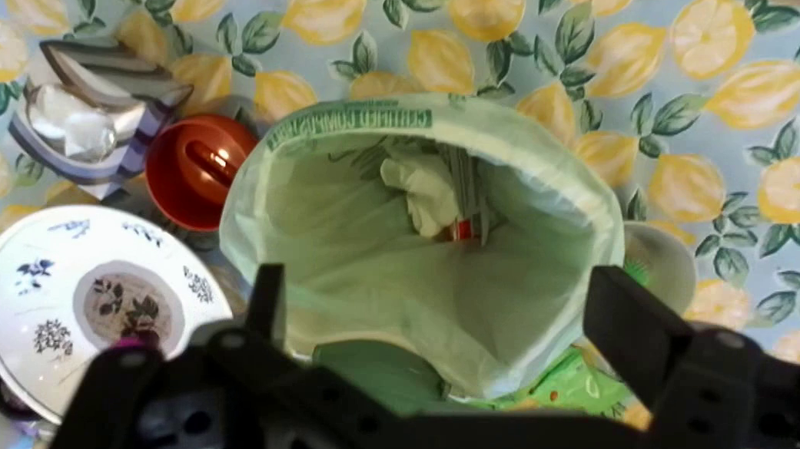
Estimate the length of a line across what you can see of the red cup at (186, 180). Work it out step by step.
True size ≈ 12.9 cm
Edge pixels: (169, 218), (216, 115)
Size in the image = sqrt((216 - 169)^2 + (218 - 115)^2) = 113 px
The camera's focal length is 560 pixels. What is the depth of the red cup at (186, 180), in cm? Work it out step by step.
Distance = focal length * true size / size in the image = 560 * 12.9 / 113 = 63.9 cm
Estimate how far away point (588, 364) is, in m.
0.689
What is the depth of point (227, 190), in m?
0.672
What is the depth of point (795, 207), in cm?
61.1
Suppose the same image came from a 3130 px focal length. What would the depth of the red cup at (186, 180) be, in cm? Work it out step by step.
Distance = focal length * true size / size in the image = 3130 * 12.9 / 113 = 357.3 cm
